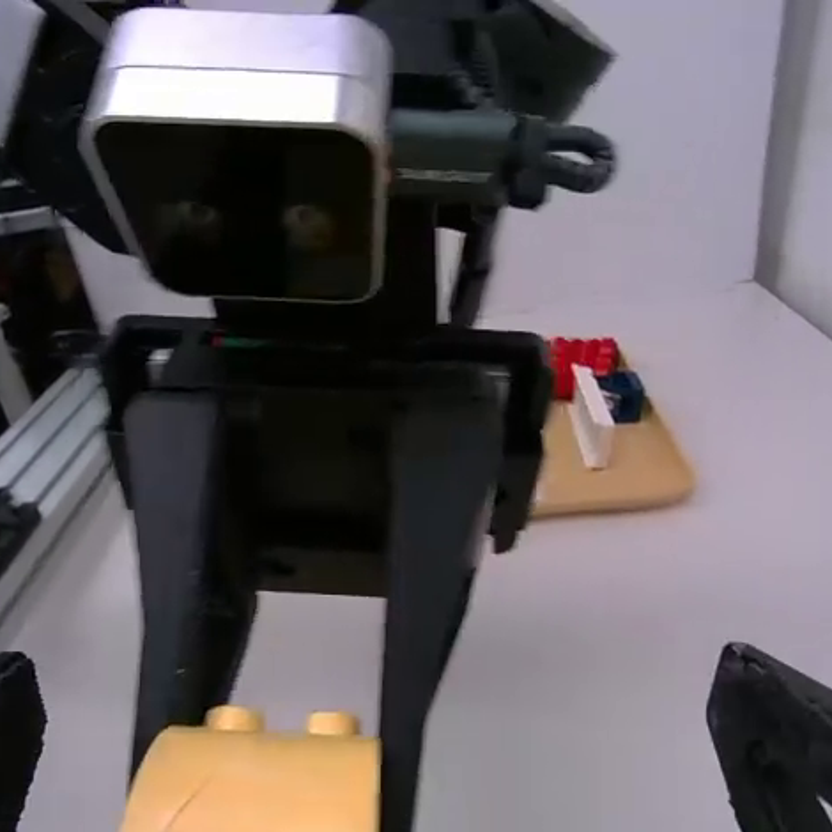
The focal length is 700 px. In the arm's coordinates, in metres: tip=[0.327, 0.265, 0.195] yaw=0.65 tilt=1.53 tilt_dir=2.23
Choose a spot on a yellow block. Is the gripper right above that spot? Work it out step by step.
Yellow block: at (222, 786)
Where the gripper would land: (391, 771)
Error right in the picture ~ -0.020 m
Error up in the picture ~ -0.011 m
Picture right, in the arm's axes = (cos(yaw), sin(yaw)) = (cos(0.65), sin(0.65)) = (0.796, 0.605)
Picture up, in the arm's axes = (-sin(yaw), cos(yaw)) = (-0.605, 0.796)
Move = error right * picture right + error up * picture up = -0.020 * (0.796, 0.605) + (-0.011) * (-0.605, 0.796) = (-0.009, -0.021) m
Target = tip + move = (0.327, 0.265) + (-0.009, -0.021) = (0.318, 0.244) m
Length of the move = sqrt((-0.009)**2 + (-0.021)**2) = 0.023 m
Lined up (within 0.02 m)? 0.023 >= 0.02, so no
